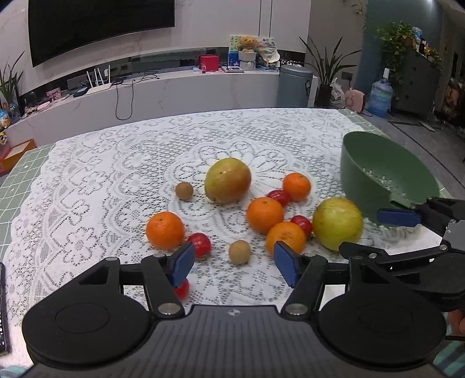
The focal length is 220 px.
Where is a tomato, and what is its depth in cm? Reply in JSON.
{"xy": [202, 246], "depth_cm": 23.6}
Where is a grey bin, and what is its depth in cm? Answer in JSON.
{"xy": [294, 83], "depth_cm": 138.8}
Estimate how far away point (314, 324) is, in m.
0.054
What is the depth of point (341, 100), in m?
1.856
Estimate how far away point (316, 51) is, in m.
1.637
